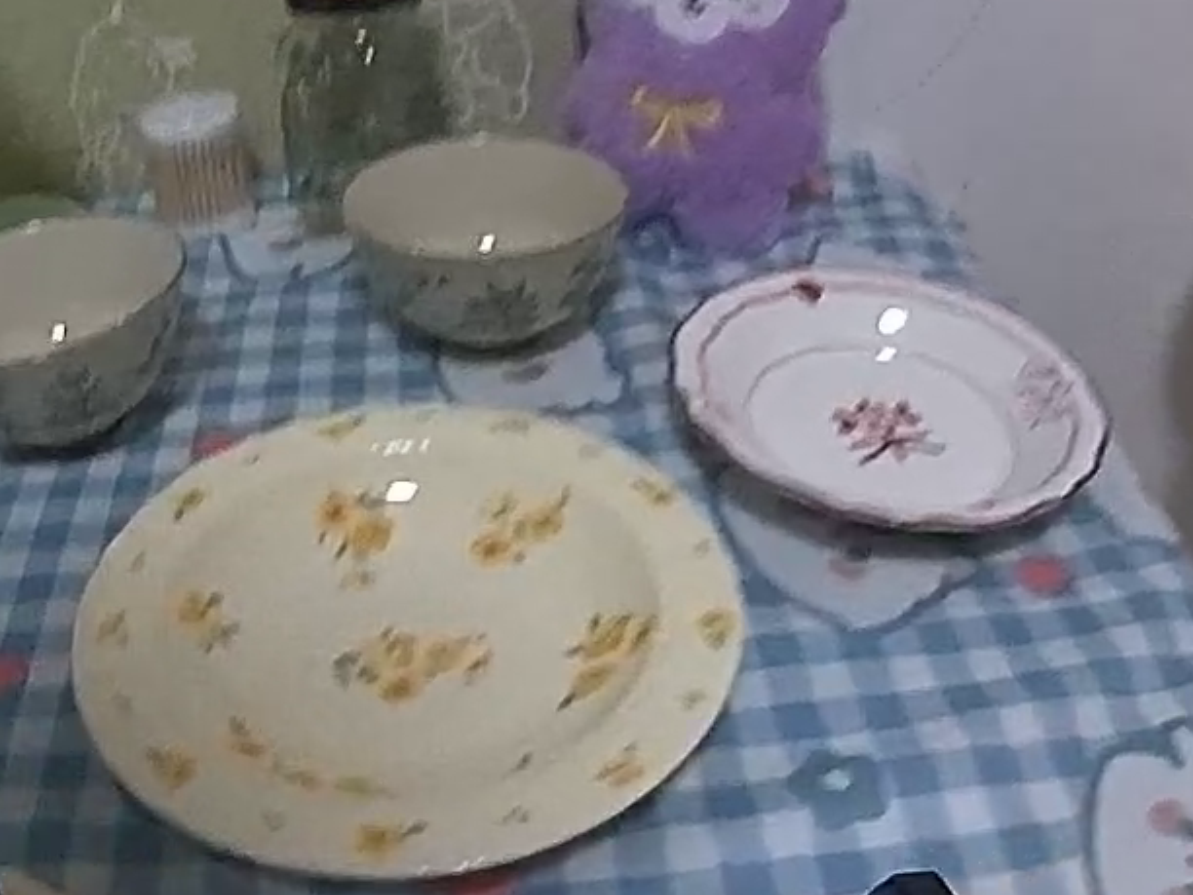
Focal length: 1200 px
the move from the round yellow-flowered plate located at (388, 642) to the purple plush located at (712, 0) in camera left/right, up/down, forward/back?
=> right: 15.1 cm, up: 29.9 cm and forward: 13.4 cm
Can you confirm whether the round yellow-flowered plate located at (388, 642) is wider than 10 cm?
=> yes
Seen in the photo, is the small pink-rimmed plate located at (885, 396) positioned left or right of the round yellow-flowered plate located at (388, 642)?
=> right
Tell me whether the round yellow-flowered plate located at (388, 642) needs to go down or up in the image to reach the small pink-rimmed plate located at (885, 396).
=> up
